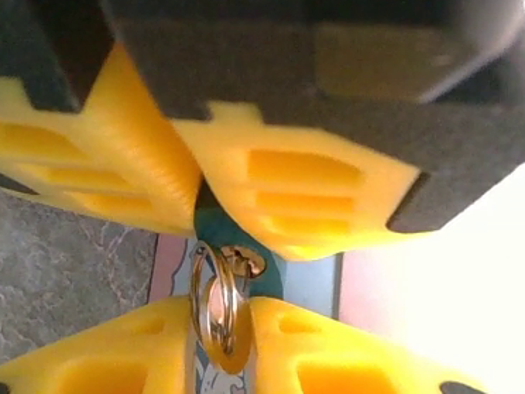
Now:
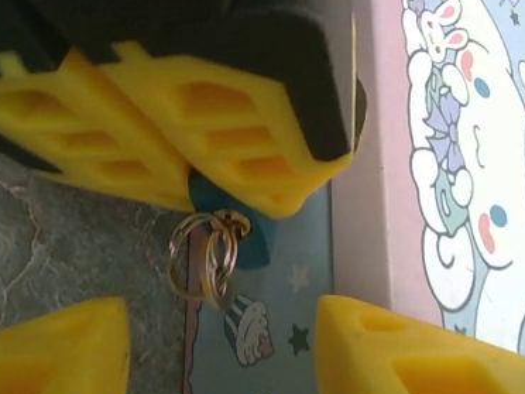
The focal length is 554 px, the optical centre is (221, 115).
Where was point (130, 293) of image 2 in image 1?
[85, 322]
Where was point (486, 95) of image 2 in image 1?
hidden
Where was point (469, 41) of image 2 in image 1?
hidden
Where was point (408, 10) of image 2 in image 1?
hidden
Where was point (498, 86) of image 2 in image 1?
hidden
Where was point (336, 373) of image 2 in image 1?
on the gripper
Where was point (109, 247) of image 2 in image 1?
[67, 269]
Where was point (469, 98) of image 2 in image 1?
hidden
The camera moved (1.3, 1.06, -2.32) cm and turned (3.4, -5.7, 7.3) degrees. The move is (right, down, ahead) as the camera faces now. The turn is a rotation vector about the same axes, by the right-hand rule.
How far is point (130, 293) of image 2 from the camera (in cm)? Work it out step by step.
In image 1: (85, 322)
Lens distortion: small
With the camera's turn undone = (85, 322) rotated by (-3.4, 5.7, -7.3) degrees = (169, 369)
Shift in y = 369 − 293 = 76 px
Pixels from centre = 369 − 115 = 254 px
Depth = (focal length × move down − pixels from centre × move ahead) ÷ shift = (554 × 1.06 − 254 × (-2.32)) ÷ 76 = (587.24 − (-589.28)) ÷ 76 = 1176.52 ÷ 76 = 15.5 cm
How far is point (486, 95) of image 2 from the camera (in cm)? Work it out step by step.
In image 1: hidden, so can't triangulate
Depth by eye ≈ 15.1 cm
